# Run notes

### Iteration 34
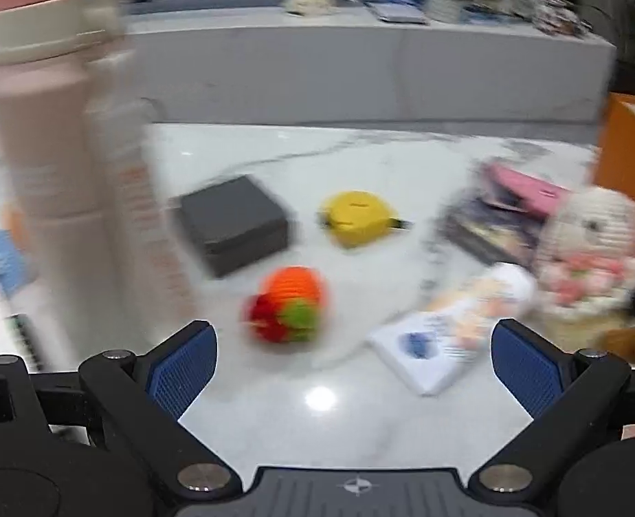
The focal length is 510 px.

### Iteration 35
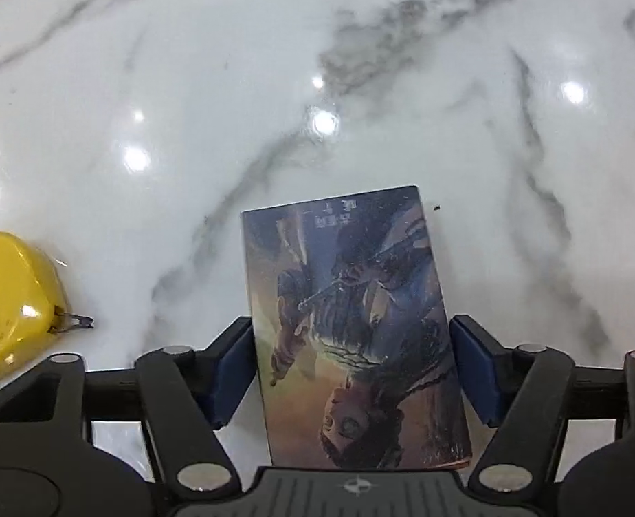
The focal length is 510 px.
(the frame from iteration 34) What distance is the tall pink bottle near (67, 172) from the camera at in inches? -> The estimated depth of the tall pink bottle near (67, 172) from the camera is 7.7 inches.
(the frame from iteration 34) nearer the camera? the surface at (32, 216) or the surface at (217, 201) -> Between the surface at (32, 216) and the surface at (217, 201), the one that comes first in depth is the surface at (32, 216).
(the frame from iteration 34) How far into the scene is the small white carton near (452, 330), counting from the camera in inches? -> Measured from the camera, the small white carton near (452, 330) is 12.8 inches away.
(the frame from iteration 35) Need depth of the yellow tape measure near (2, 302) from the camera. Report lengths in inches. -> Looking through the camera, the yellow tape measure near (2, 302) is about 6.0 inches away.
